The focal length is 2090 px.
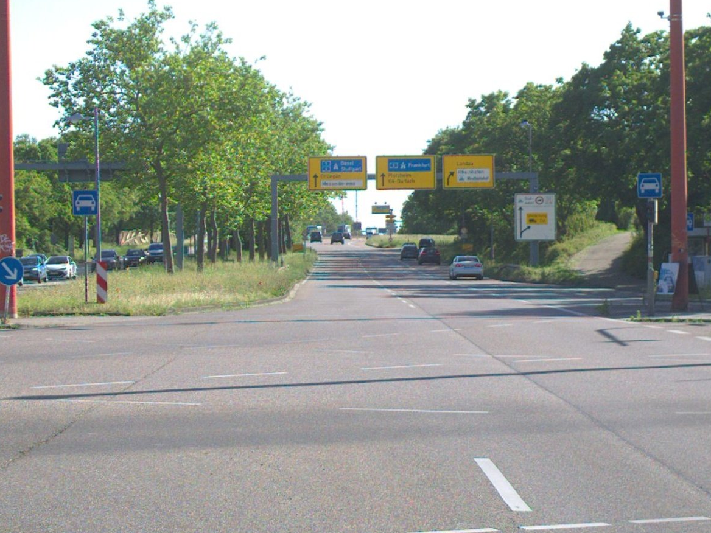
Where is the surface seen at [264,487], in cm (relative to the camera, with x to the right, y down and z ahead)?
(-60, 145, 1379)

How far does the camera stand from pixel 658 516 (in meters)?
12.4

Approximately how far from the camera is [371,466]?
1505cm

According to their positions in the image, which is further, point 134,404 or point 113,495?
point 134,404

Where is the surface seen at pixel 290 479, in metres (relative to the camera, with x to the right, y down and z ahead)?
(-0.44, 1.44, 14.21)

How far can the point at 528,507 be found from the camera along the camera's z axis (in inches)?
511

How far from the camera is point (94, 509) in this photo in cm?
1255

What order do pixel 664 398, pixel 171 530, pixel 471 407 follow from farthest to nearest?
pixel 664 398 > pixel 471 407 > pixel 171 530

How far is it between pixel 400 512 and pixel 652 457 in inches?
157

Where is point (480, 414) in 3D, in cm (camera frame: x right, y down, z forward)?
(119, 140, 1986)

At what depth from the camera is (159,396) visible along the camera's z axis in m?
21.9

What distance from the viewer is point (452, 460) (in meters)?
15.5

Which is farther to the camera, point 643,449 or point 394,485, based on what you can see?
point 643,449

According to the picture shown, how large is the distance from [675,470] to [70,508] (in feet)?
15.5

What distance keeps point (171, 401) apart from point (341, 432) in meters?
3.50

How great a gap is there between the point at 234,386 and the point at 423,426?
557 centimetres

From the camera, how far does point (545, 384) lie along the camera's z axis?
955 inches

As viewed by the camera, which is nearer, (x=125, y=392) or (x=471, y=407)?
(x=471, y=407)

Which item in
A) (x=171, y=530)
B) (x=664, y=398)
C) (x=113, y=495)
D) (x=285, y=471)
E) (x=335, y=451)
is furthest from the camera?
(x=664, y=398)

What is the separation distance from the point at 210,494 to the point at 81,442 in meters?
3.73

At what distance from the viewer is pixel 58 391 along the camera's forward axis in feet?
74.7

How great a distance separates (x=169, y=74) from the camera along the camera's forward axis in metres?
79.5

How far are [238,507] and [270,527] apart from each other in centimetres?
92
